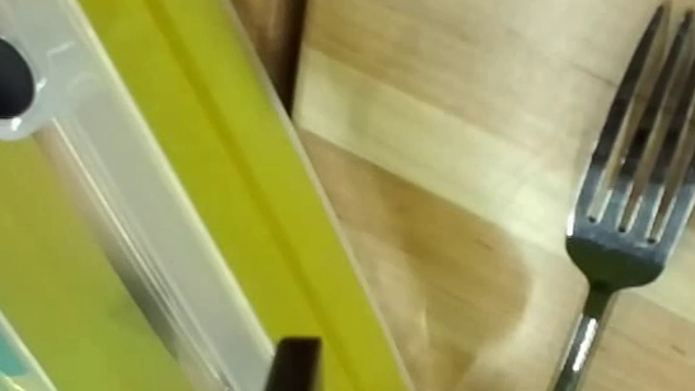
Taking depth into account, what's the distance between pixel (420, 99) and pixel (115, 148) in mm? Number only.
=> 78
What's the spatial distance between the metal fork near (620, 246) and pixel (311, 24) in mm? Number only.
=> 99
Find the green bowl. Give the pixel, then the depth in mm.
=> no green bowl in view
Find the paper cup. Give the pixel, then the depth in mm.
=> not visible
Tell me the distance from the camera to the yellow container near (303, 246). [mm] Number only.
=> 247
